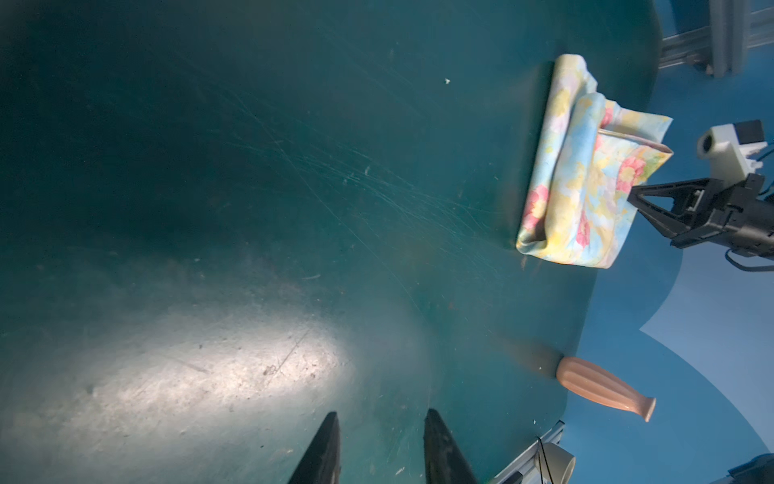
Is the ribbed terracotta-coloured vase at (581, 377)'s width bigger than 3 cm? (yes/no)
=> Yes
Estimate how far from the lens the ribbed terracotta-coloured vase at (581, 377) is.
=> Approximately 47.5 cm
